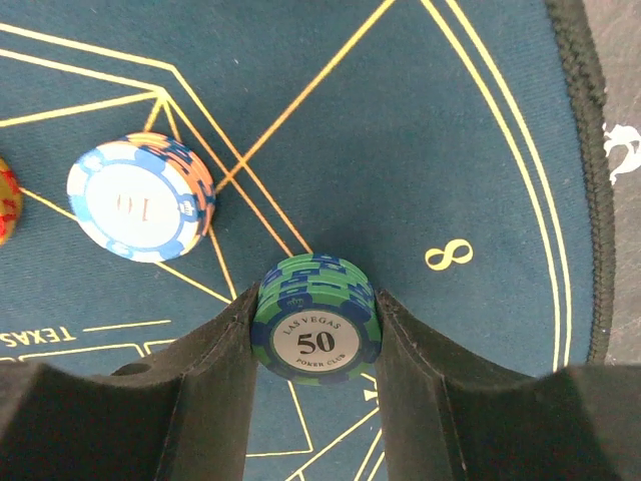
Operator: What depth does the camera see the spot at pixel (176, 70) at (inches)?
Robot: Approximately 4.5 in.
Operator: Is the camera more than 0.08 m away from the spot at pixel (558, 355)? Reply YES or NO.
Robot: YES
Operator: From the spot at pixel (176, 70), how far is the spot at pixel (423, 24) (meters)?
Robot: Estimated: 0.071 m.
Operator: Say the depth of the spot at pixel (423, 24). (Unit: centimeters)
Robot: 10.6 cm.
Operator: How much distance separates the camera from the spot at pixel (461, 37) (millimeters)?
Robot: 107 mm, roughly.
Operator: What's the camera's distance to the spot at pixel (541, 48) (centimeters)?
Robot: Its depth is about 10.9 cm.
